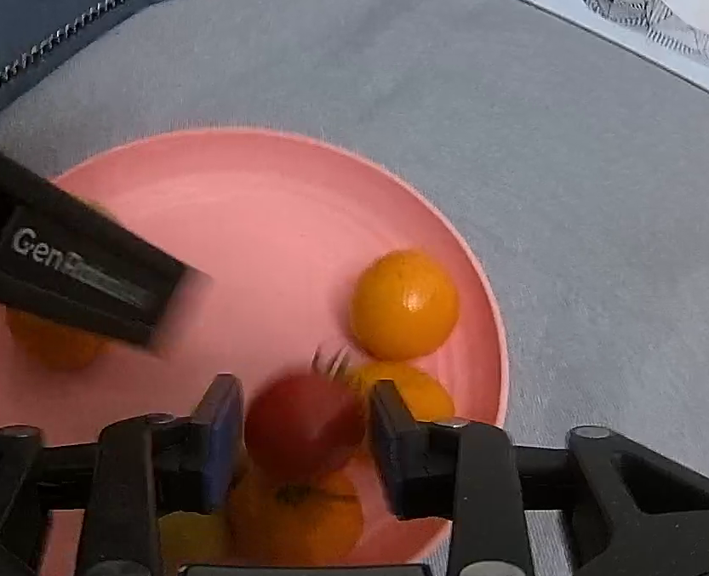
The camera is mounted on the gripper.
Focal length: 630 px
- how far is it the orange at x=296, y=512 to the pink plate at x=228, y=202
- Around 13.8 cm
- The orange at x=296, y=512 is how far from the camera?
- Around 17.0 cm
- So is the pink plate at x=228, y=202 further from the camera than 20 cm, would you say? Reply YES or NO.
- YES
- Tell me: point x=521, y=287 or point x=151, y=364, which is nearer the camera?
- Point x=151, y=364
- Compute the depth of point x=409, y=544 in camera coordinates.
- Around 17.7 cm
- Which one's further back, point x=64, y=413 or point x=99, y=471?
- Point x=64, y=413
